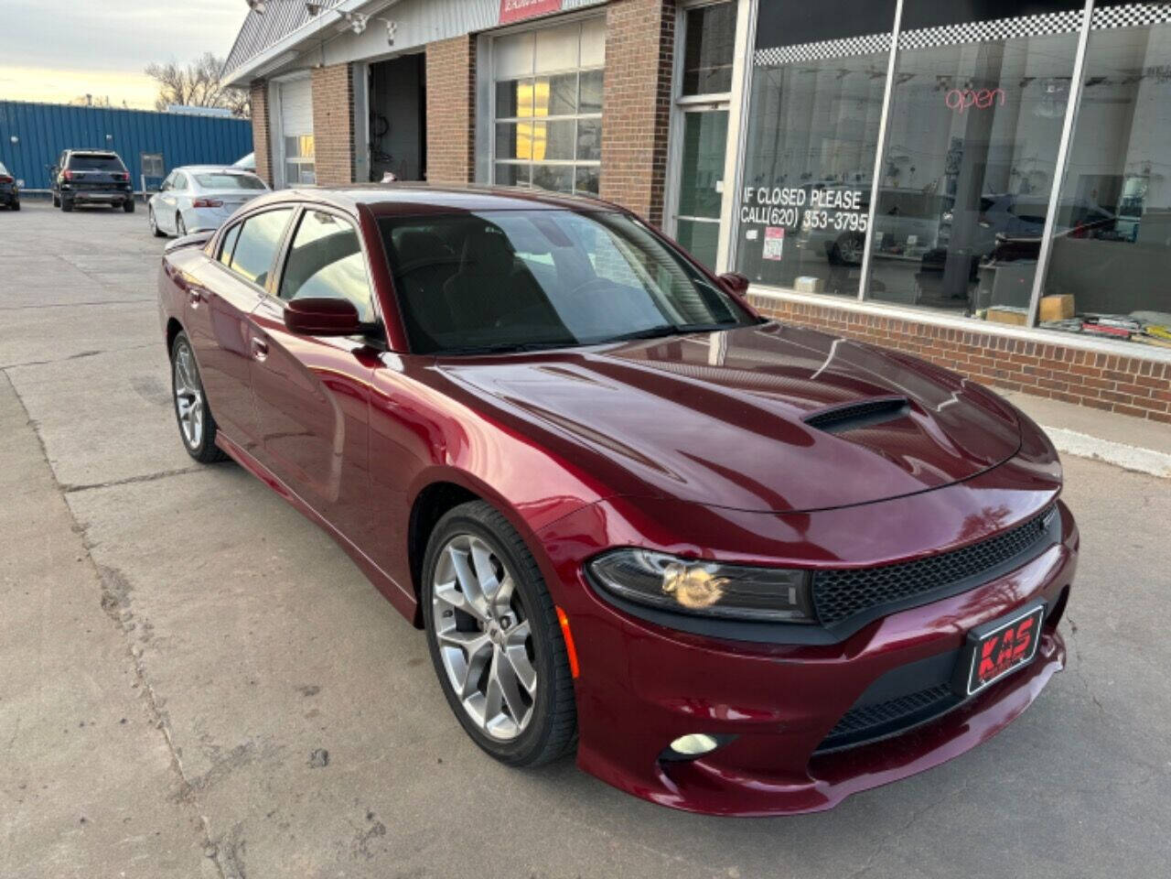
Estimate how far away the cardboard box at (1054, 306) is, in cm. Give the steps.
Edges: (1038, 308), (1075, 308)
True size ≈ 28.4 cm
Size in the image = 1075 - 1038 = 37 px
Focal length ≈ 880 px
Distance from the camera = focal length · true size / size in the image = 880 · 28.4 / 37 = 675.5 cm
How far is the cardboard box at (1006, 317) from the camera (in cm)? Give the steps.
Edges: (985, 312), (1027, 318)
True size ≈ 33.9 cm
Size in the image = √((1027 - 985)² + (318 - 312)²) = 42 px
Distance from the camera = focal length · true size / size in the image = 880 · 33.9 / 42 = 710.3 cm
